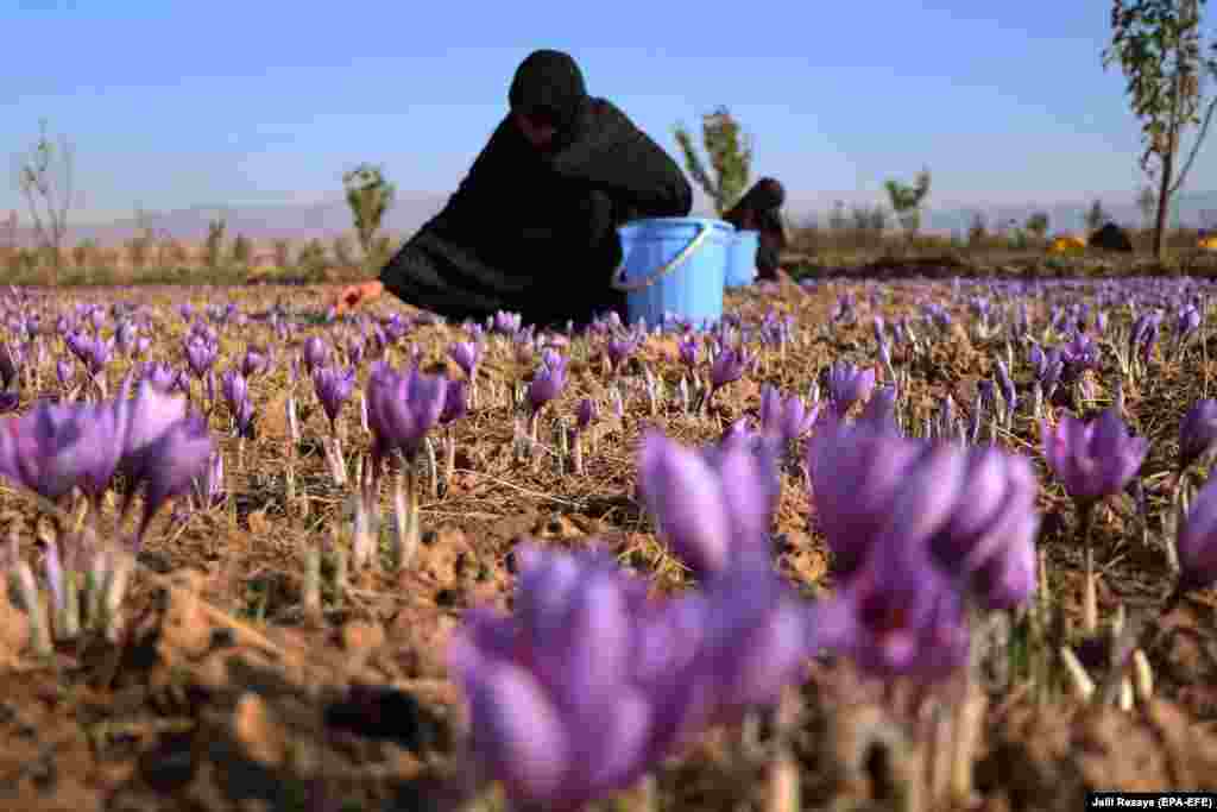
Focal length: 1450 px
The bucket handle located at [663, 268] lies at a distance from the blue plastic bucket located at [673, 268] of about 11 cm.
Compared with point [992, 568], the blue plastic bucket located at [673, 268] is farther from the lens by 245 cm.
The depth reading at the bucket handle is 412 cm.
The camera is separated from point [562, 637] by 166 cm.
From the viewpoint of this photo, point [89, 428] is 194 cm away.
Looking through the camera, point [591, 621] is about 165 cm away.
